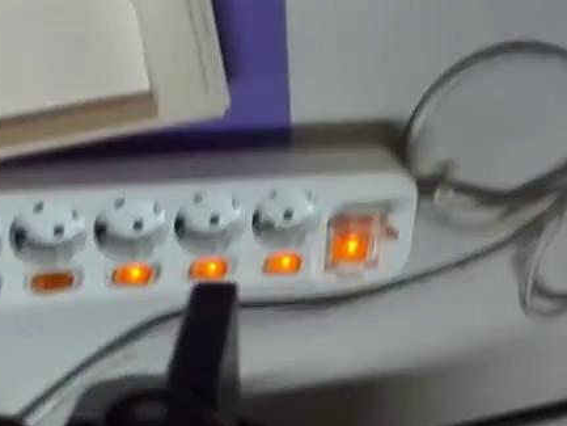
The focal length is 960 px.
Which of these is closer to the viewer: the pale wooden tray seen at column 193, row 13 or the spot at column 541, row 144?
pale wooden tray seen at column 193, row 13
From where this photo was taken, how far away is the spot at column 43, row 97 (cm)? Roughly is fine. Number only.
50
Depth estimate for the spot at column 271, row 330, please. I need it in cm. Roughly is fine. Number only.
62
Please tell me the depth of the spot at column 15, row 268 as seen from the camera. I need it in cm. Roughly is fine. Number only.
51
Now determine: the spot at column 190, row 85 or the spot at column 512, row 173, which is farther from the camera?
spot at column 512, row 173
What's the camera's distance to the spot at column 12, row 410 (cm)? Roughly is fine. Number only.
60
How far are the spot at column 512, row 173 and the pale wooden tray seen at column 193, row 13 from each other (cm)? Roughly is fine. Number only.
23
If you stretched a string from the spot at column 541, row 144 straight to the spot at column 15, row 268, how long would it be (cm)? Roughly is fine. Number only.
32
